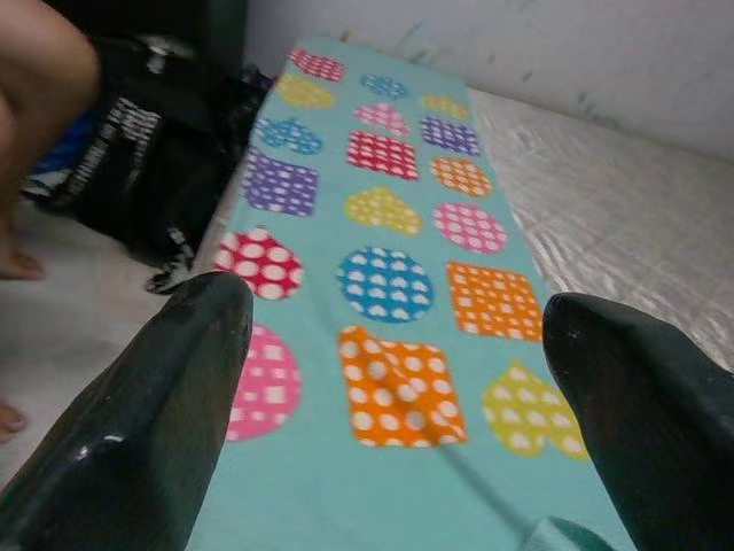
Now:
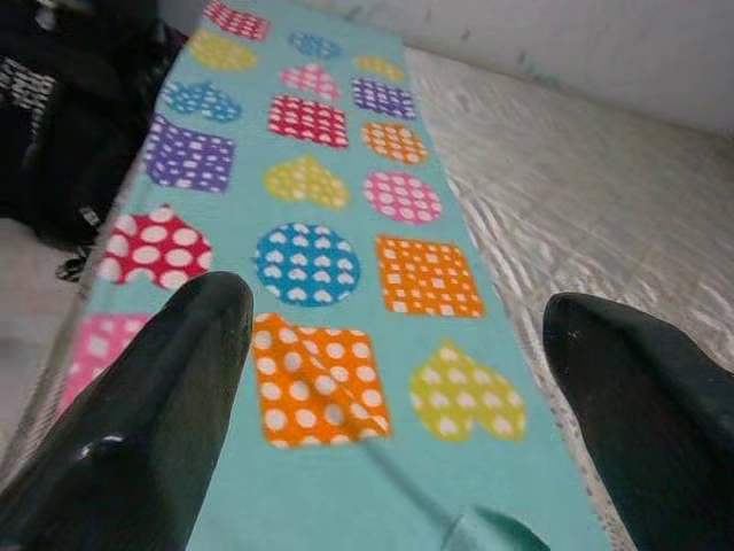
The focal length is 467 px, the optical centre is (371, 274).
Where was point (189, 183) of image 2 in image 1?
[280, 207]
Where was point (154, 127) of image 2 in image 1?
[250, 158]
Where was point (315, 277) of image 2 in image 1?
[393, 296]
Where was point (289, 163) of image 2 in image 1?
[366, 192]
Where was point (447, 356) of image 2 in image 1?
[517, 376]
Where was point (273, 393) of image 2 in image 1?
[360, 397]
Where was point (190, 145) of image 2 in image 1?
[280, 174]
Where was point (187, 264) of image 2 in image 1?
[281, 278]
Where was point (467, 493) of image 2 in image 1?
[540, 504]
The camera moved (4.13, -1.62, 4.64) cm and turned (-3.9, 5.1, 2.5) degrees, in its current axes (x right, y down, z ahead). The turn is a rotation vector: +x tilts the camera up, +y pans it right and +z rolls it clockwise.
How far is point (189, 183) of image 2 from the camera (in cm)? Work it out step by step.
Match in image 1: (280, 207)
Lens distortion: small
Corrected for the turn = (280, 207) rotated by (3.9, -5.1, -2.5) degrees = (231, 177)
Parallax in x = 231 - 189 = 42 px
Pixels from centre = 231 - 371 = -140 px
Depth = (focal length * move right - pixels from centre * move ahead) / parallax = (467 * 4.13 - (-140) * 4.64) / 42 = (1928.71 - (-649.6)) / 42 = 2578.31 / 42 = 61.4 cm
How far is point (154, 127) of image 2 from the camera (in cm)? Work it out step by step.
Match in image 1: (250, 158)
Lens distortion: small
Corrected for the turn = (250, 158) rotated by (3.9, -5.1, -2.5) degrees = (196, 126)
Parallax in x = 196 - 154 = 42 px
Pixels from centre = 196 - 371 = -175 px
Depth = (focal length * move right - pixels from centre * move ahead) / parallax = (467 * 4.13 - (-175) * 4.64) / 42 = (1928.71 - (-812)) / 42 = 2740.71 / 42 = 65.3 cm
